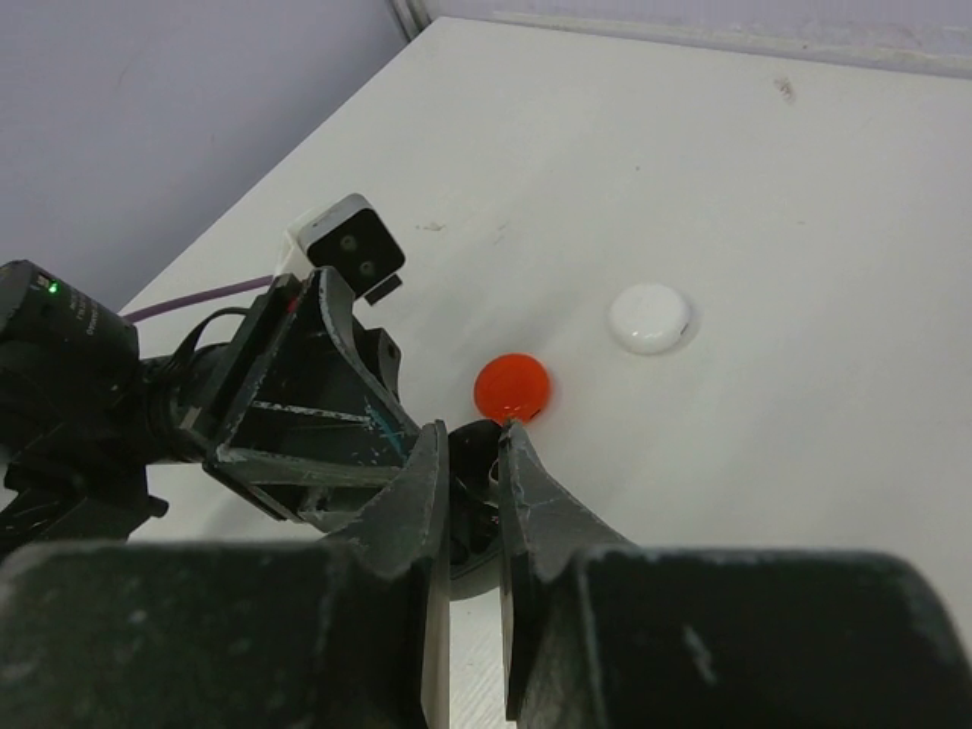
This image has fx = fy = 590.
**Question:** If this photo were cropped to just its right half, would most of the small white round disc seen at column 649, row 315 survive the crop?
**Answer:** Yes

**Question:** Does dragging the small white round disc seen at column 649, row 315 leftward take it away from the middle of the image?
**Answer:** No

